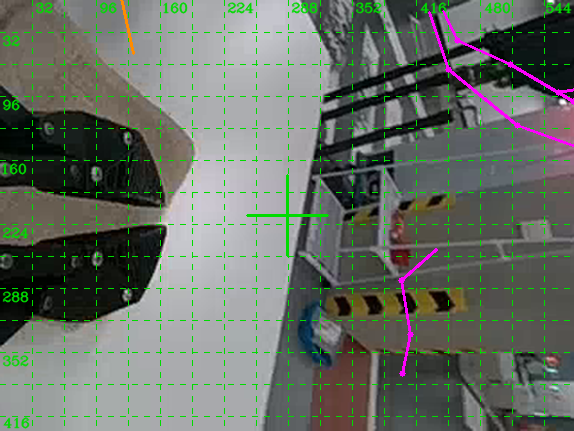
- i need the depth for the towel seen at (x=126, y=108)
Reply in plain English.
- As far as I can tell, the towel seen at (x=126, y=108) is 0.3 meters from the camera.
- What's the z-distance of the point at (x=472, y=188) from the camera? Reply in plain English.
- Measured from the camera, the point at (x=472, y=188) is 2.3 meters away.
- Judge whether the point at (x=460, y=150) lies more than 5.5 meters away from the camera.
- No.
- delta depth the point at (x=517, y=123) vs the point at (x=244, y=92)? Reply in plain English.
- The distance from the camera to the point at (x=517, y=123) exceeds that to the point at (x=244, y=92) by 1.9 meters.
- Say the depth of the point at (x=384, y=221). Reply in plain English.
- Along the camera's viewing axis, the point at (x=384, y=221) is 2.1 meters out.
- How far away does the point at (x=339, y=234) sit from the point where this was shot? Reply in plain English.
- In camera coordinates, the point at (x=339, y=234) has a depth of 2.5 meters.
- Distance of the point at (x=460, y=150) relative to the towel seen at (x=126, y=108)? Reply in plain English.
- The Euclidean distance from the towel seen at (x=126, y=108) to the point at (x=460, y=150) measures 2.5 meters.
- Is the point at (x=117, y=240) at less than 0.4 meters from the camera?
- Yes.
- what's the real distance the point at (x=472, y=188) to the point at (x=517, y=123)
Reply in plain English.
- distance from the point at (x=472, y=188) to the point at (x=517, y=123) is roughly 0.5 meters
